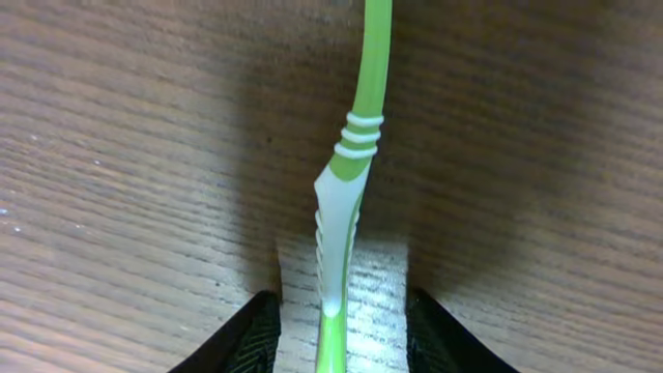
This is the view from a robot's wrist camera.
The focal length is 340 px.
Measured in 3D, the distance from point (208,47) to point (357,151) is 4.3 centimetres.
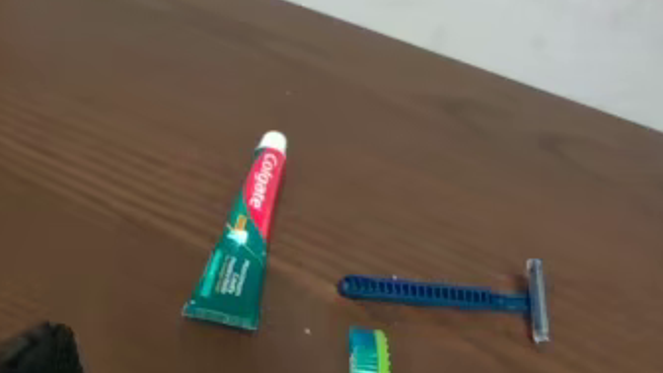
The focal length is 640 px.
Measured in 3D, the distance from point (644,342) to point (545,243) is 8.2 centimetres.
